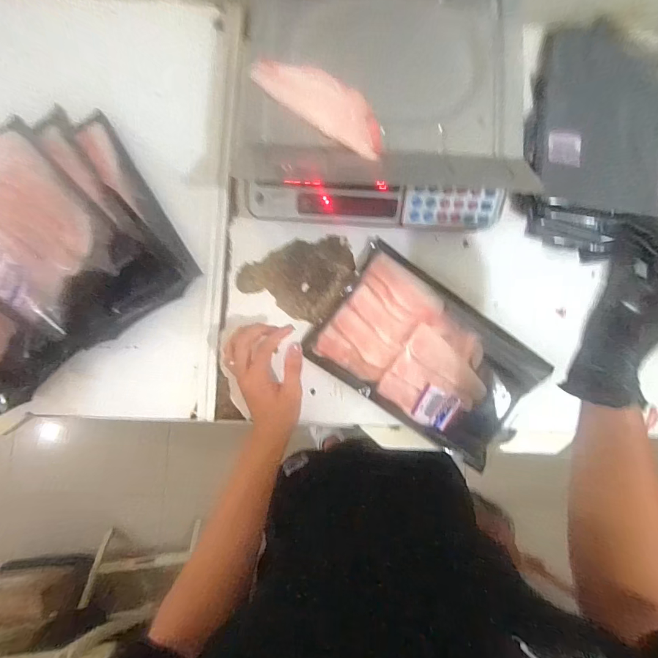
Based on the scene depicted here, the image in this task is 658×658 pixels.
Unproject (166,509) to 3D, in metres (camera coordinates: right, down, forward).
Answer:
(-0.657, 0.725, 1.502)

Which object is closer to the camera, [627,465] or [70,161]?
[627,465]

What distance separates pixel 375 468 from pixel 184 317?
1.354ft

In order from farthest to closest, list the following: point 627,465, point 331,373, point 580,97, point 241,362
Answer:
point 580,97 > point 331,373 > point 241,362 > point 627,465

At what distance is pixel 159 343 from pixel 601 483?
552 mm

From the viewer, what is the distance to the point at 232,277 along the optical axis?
1.768ft

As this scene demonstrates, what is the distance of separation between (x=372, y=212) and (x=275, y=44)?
0.242 m

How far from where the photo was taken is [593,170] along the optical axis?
1.869 ft

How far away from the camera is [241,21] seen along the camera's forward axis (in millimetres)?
581

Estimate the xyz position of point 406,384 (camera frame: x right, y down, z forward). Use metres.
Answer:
(0.106, 0.076, 0.506)

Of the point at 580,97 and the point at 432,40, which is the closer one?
the point at 432,40

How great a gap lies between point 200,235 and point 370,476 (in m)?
0.490

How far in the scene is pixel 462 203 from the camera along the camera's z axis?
50.6 cm

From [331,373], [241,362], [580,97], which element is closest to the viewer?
[241,362]

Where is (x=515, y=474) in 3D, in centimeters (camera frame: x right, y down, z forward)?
(24.7, 19.3, 49.4)

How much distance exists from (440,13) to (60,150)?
53.2cm

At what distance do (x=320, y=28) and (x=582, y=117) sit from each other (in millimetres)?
415

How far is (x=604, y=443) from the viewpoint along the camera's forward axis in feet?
1.195

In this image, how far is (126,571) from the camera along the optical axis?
4.398 ft

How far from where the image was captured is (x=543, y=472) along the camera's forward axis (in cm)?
47.5

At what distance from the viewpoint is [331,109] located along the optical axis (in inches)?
17.97

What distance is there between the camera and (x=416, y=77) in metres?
0.479
